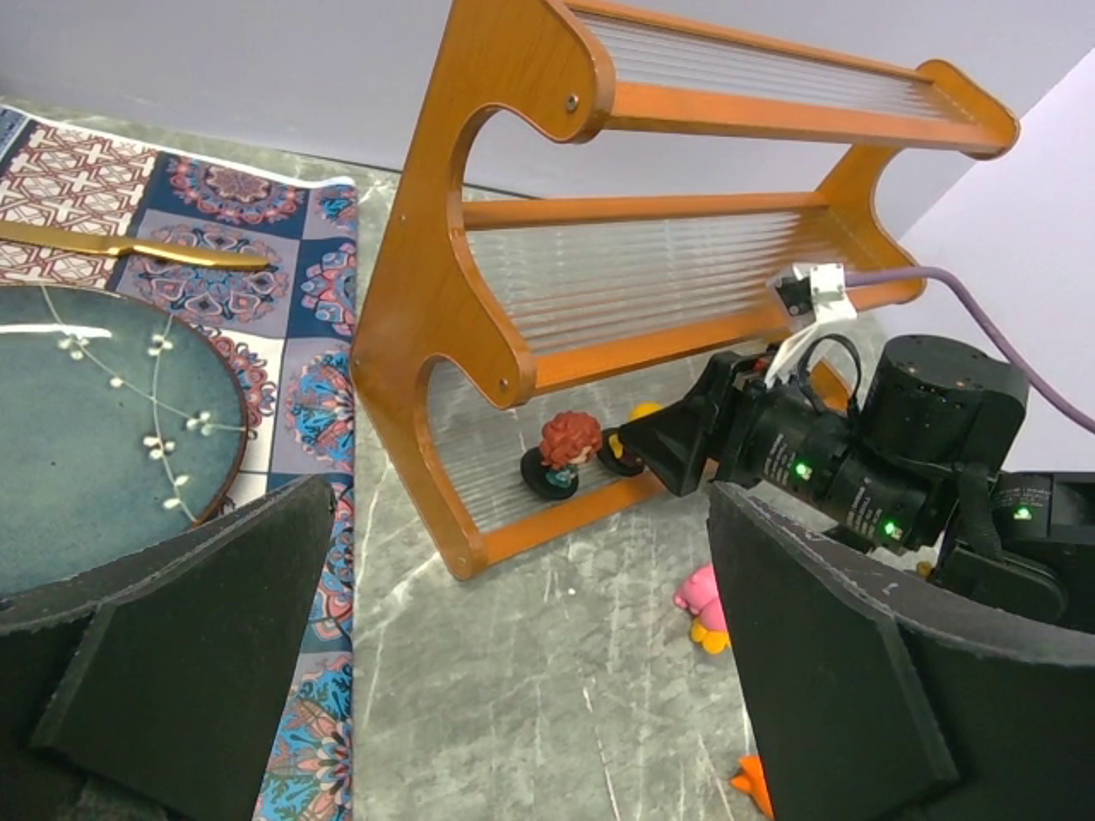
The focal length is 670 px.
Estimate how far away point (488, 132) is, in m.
0.682
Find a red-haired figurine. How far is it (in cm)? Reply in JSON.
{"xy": [572, 435], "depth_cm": 46.1}
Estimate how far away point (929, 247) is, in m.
0.909
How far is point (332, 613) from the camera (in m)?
0.393
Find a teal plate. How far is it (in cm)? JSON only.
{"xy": [124, 411], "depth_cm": 40.9}
